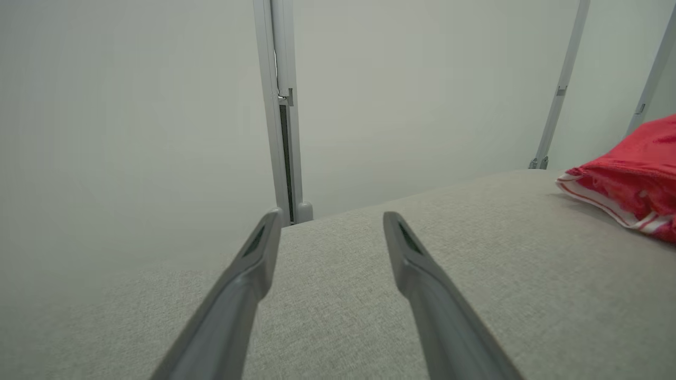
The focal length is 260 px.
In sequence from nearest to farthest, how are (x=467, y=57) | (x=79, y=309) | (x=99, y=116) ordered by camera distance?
(x=79, y=309), (x=99, y=116), (x=467, y=57)

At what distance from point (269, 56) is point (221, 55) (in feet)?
0.30

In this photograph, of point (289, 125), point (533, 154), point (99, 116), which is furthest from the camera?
point (533, 154)

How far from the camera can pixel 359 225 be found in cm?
31.5

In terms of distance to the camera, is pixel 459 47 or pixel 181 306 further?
pixel 459 47

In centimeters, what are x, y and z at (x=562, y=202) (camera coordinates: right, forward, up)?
(34.6, 39.6, -0.3)

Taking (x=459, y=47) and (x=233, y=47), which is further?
(x=459, y=47)

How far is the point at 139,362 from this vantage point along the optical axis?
0.496ft

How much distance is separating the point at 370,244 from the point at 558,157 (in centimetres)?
112.3

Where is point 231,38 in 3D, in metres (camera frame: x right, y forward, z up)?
(-0.202, 0.462, 0.298)

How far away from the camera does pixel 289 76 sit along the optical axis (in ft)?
1.75

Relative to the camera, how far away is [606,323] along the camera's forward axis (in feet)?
0.61

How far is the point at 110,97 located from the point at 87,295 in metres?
0.37

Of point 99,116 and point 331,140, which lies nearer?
point 99,116

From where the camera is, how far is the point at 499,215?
35.4 centimetres

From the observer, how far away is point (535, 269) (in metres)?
0.24

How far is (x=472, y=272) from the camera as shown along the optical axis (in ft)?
0.78

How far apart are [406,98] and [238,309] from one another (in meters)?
0.72

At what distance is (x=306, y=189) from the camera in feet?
2.13

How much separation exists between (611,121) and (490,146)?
0.41 meters

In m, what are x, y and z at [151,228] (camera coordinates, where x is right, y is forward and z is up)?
(-0.386, 0.514, -0.056)

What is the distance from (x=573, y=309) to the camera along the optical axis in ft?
0.66

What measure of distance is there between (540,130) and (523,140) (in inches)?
4.33
